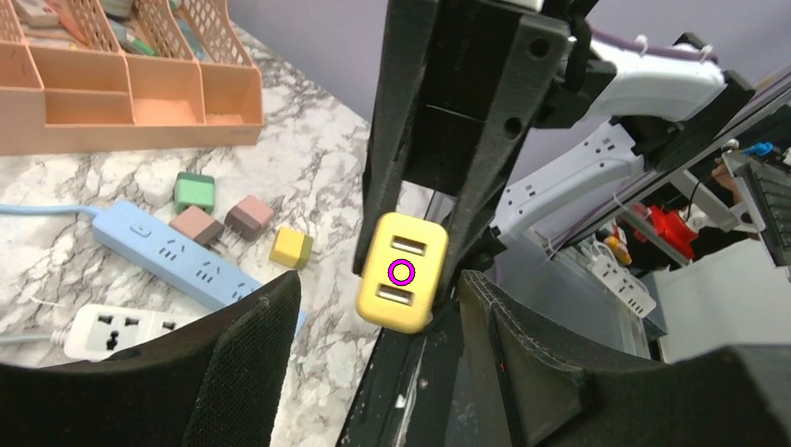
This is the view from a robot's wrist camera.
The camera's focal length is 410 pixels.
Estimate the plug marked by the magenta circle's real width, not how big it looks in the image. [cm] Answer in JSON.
{"result_cm": 2.7}

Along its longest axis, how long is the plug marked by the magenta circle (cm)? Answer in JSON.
{"result_cm": 4.0}

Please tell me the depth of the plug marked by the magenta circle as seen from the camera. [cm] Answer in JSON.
{"result_cm": 14.1}

